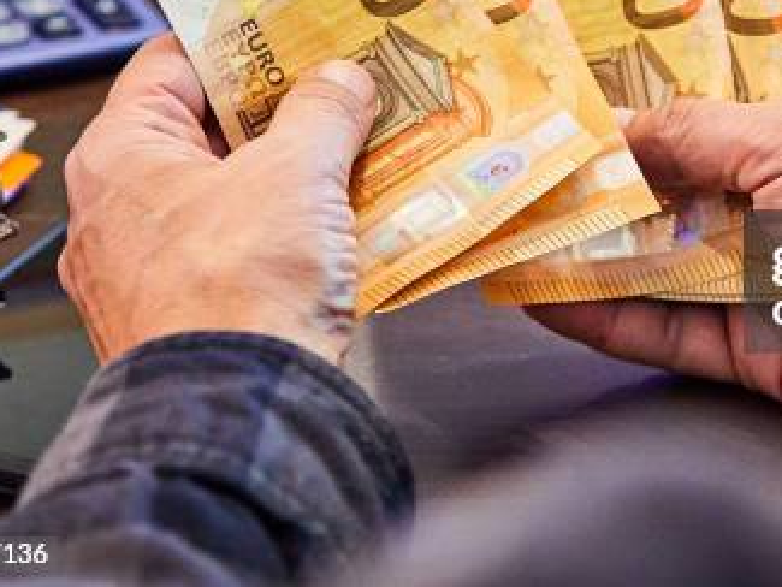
Work out how far the shirt cuff at (x=241, y=434) is from the camera's viewpoint. In cm, please. Tell me briefly.
Around 88.1 centimetres.

